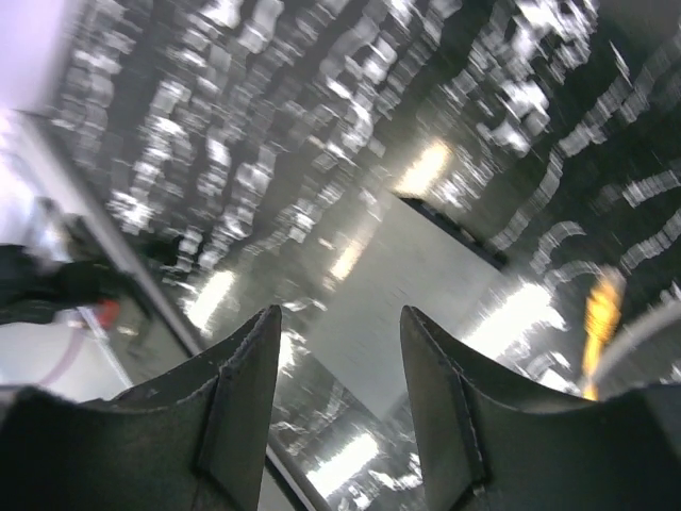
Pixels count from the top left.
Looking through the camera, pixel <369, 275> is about 33.2 centimetres away.
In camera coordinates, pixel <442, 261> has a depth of 30.1 centimetres.
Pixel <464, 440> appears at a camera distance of 7.3 centimetres.
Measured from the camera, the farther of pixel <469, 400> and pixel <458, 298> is pixel <458, 298>.
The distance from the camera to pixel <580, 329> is 28.3 centimetres.
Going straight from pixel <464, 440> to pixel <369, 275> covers 26.0 centimetres.
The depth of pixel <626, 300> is 26.7 centimetres.
